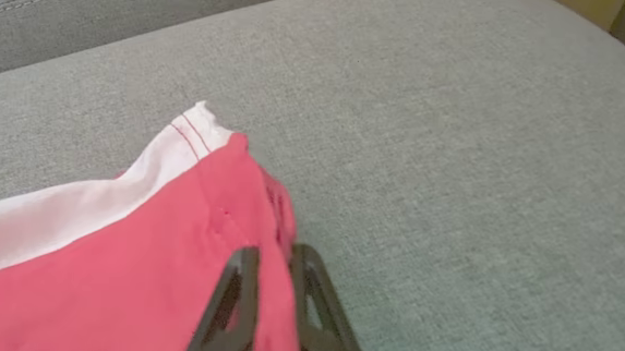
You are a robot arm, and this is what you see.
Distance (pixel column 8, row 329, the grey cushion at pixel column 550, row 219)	0.18 m
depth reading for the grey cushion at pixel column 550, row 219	0.19 m
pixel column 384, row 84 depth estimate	0.25 m
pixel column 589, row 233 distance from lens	0.19 m
